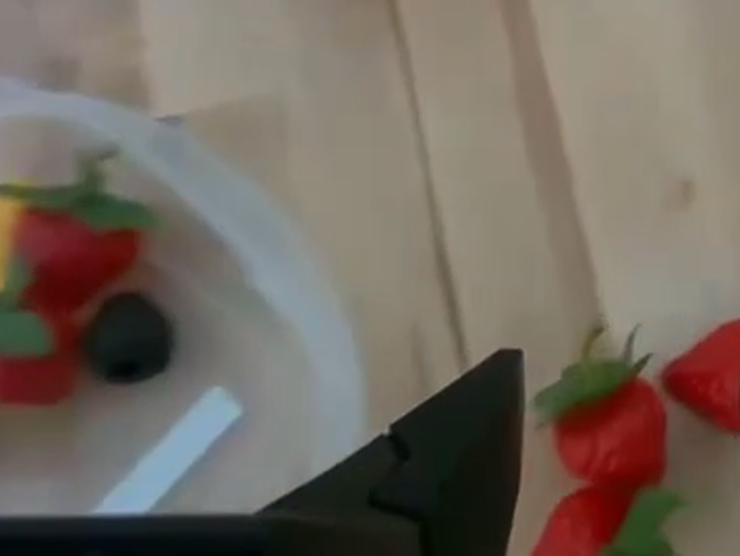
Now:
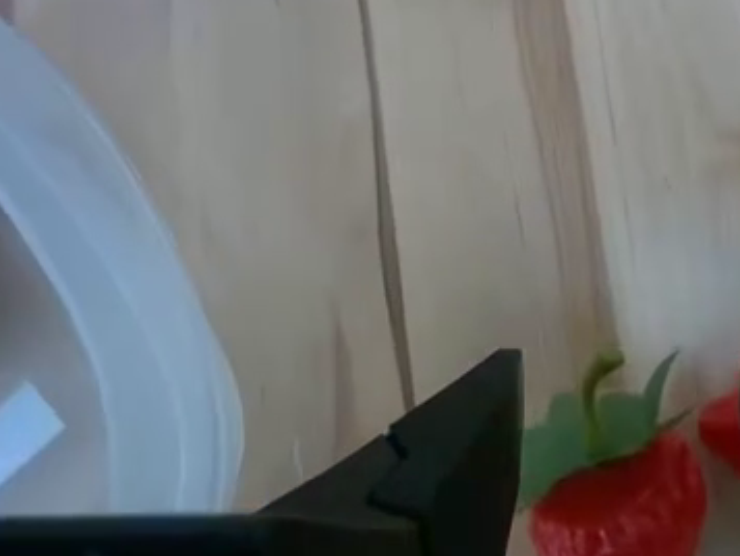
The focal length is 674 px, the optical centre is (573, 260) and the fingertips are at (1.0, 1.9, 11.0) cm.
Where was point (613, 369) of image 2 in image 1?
[600, 333]
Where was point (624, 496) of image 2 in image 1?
[615, 414]
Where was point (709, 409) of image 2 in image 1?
[666, 359]
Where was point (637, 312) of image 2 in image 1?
[614, 301]
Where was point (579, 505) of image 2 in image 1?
[586, 422]
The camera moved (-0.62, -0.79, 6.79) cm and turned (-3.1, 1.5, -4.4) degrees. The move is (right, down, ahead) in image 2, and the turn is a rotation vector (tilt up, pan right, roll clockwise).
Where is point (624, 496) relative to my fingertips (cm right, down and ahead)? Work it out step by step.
In image 1: (615, 414)
Lens distortion: small
Corrected for the turn = (615, 414) rotated by (3.1, -1.5, 4.4) degrees = (587, 378)
Disparity in y = 378 - 496 = -118 px
Pixels from centre = 378 - 260 = 118 px
Depth = (focal length * move down - pixels from centre * move ahead) / disparity = (674 * (-0.79) - 118 * 6.79) / (-118) = (-532.46 - 801.22) / (-118) = -1333.68 / (-118) = 11.3 cm
Right of the camera = (x - centre x) * depth / focal length = (624 - 573) * 11.3 / 674 = 0.9 cm
Down from the camera = (y - centre y) * depth / focal length = (496 - 260) * 11.3 / 674 = 4.0 cm
From the fingertips = (right, down, depth) - fingertips = (0.9, 4.0, 11.3) - (1.0, 1.9, 11.0) = (-0.1, 2.1, 0.3) cm
Between the fingers? no
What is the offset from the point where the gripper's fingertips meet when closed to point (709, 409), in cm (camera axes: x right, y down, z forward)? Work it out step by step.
In image 1: (666, 359)
Lens distortion: small
Corrected for the turn = (666, 359) rotated by (3.1, -1.5, 4.4) degrees = (641, 328)
Disparity in y = 328 - 409 = -81 px
Pixels from centre = 328 - 260 = 68 px
Depth = (focal length * move down - pixels from centre * move ahead) / disparity = (674 * (-0.79) - 68 * 6.79) / (-81) = (-532.46 - 461.72) / (-81) = -994.18 / (-81) = 12.3 cm
Right of the camera = (x - centre x) * depth / focal length = (709 - 573) * 12.3 / 674 = 2.5 cm
Down from the camera = (y - centre y) * depth / focal length = (409 - 260) * 12.3 / 674 = 2.7 cm
From the fingertips = (right, down, depth) - fingertips = (2.5, 2.7, 12.3) - (1.0, 1.9, 11.0) = (1.5, 0.8, 1.3) cm
Between the fingers? maybe
